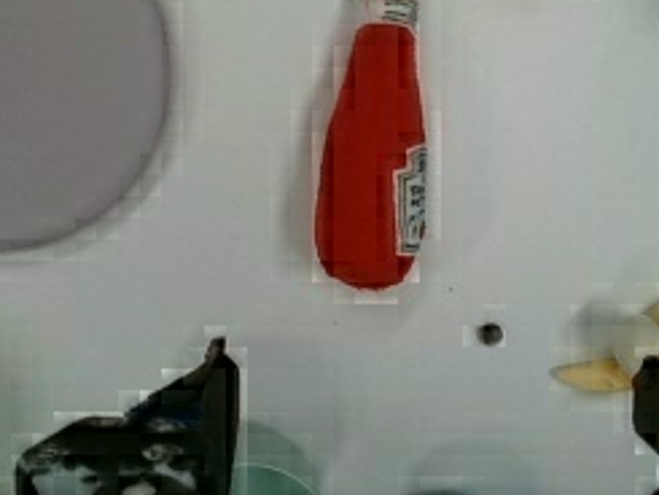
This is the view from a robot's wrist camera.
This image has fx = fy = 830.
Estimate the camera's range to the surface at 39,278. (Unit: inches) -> about 18.9 inches
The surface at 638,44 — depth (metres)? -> about 0.486 metres
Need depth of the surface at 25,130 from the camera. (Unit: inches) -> about 17.8 inches
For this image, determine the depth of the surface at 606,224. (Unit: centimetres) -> about 49.6 centimetres
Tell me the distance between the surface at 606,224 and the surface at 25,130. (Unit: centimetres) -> about 33.8 centimetres
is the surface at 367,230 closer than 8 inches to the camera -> no
